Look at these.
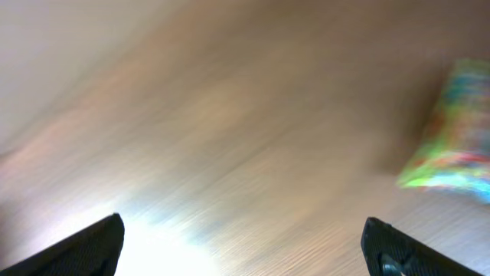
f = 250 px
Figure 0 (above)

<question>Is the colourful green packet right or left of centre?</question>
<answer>Right.</answer>
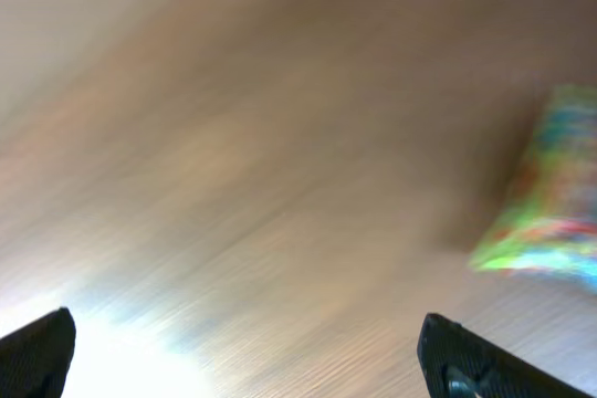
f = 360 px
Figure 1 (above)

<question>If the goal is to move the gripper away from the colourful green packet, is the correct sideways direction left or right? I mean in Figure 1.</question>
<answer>Left.</answer>
